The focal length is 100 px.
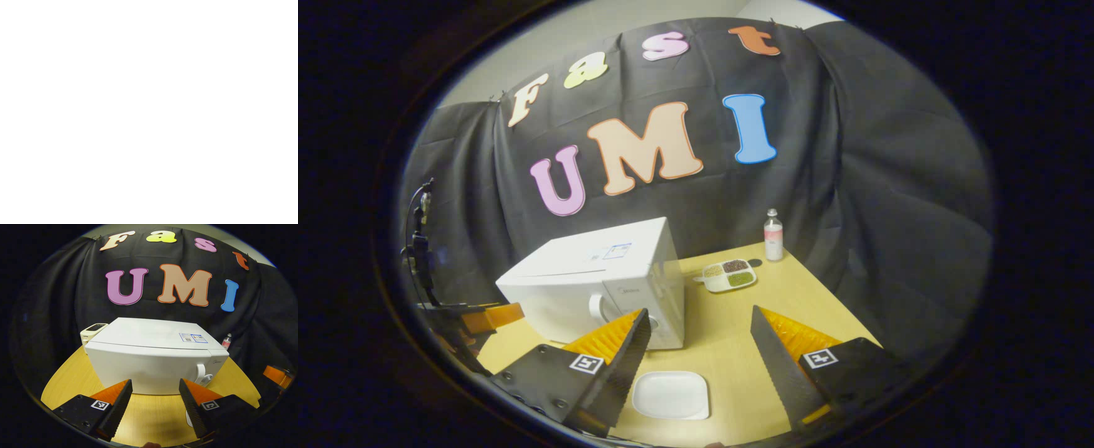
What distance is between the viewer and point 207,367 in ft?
0.75

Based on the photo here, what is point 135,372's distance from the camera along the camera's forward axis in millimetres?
244

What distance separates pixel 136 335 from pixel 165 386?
199 millimetres

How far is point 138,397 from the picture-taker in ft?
1.00

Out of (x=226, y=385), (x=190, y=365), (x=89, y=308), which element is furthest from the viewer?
(x=89, y=308)

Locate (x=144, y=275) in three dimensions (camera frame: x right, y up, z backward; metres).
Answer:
(-0.034, 0.432, -0.523)

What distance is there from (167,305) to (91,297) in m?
0.59

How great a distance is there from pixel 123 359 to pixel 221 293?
75.4 centimetres

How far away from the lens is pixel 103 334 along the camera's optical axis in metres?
0.27

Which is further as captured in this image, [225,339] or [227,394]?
[225,339]

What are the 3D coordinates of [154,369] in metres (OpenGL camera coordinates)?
(0.012, -0.094, -0.235)

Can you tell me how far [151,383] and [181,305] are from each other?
1.771 ft

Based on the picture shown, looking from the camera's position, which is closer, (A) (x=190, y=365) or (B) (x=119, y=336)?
(A) (x=190, y=365)

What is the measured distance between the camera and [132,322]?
0.38 metres

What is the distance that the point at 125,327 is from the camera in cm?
33.2

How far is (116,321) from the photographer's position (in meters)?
0.39

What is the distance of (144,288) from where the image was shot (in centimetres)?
56.3

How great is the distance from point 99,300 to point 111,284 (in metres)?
0.17

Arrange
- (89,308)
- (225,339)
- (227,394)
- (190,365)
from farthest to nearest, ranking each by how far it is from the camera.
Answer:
(89,308), (225,339), (227,394), (190,365)

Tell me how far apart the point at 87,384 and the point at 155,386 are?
0.997 feet

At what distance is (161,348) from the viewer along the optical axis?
22.9 cm

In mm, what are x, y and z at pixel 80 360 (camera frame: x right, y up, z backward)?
(-406, -158, -465)
